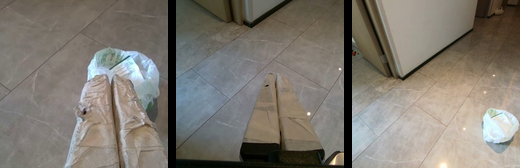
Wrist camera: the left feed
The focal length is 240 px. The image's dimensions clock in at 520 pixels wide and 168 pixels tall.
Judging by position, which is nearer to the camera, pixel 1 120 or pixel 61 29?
pixel 1 120

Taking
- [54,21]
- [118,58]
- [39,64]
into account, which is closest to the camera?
[118,58]

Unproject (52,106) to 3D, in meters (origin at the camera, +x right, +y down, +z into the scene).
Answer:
(-0.112, 0.079, 0.852)

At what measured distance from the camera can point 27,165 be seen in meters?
0.722

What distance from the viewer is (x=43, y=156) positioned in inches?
29.11

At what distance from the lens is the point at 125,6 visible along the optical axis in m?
1.201

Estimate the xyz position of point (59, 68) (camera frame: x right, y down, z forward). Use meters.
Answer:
(-0.099, -0.060, 0.956)

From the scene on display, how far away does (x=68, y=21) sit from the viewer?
1.135m

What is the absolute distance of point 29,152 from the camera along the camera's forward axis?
0.747 m

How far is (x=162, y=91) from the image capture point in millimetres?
888

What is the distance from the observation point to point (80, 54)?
100.3 cm

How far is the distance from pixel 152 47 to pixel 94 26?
0.947 ft

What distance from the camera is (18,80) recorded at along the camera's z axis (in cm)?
92.5

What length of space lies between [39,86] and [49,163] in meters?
0.301

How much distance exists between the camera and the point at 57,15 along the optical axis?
3.816 ft

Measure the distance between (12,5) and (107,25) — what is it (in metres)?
0.495

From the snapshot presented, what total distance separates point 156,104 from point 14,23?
2.440 ft

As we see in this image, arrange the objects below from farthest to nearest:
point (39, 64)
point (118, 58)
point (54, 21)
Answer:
point (54, 21), point (39, 64), point (118, 58)

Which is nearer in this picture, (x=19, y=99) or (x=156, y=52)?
(x=19, y=99)

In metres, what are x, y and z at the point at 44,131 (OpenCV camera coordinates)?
(-0.133, 0.161, 0.789)

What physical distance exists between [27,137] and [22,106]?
0.126 m

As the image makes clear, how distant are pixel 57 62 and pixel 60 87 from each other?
0.422ft

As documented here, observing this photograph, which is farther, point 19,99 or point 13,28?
point 13,28
